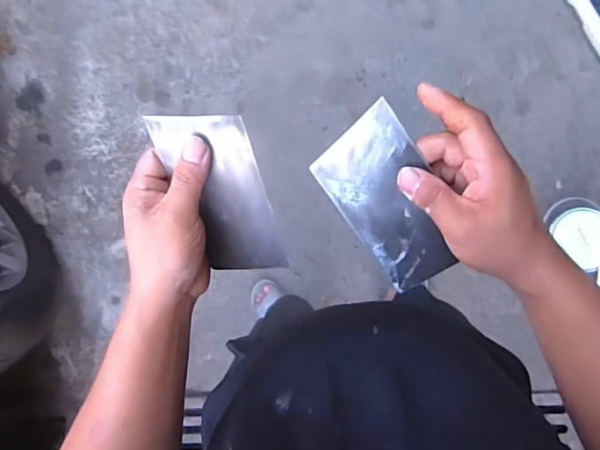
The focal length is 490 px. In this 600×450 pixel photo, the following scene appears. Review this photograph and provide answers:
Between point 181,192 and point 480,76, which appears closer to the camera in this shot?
point 181,192

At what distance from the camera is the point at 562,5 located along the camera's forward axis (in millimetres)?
1439

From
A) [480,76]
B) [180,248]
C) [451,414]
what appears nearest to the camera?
[451,414]

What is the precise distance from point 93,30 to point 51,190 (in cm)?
50.8

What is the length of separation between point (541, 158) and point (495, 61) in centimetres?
31.0

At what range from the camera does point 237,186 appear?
358 millimetres

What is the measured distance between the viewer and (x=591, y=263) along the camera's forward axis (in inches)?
48.47

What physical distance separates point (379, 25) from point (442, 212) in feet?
4.133

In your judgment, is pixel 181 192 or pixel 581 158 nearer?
pixel 181 192

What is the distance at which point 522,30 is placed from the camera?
1432 mm

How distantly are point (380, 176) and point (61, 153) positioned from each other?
4.569 feet

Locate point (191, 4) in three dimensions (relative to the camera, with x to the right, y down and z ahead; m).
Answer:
(-0.330, -0.670, 1.496)

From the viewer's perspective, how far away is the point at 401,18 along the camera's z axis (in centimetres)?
145.5

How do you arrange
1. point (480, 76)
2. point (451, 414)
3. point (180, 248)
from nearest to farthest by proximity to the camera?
point (451, 414) < point (180, 248) < point (480, 76)

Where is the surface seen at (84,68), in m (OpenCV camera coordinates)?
(-0.665, -0.484, 1.508)

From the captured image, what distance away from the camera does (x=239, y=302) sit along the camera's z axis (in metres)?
1.452

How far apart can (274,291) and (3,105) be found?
1.008 meters

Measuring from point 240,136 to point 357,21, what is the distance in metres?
1.259

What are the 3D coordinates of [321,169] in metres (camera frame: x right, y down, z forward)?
(0.016, -0.042, 0.375)

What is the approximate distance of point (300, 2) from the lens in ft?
4.815

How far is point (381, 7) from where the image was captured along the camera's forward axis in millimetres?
1457

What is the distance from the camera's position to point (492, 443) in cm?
27.1

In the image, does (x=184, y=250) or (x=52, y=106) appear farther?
(x=52, y=106)
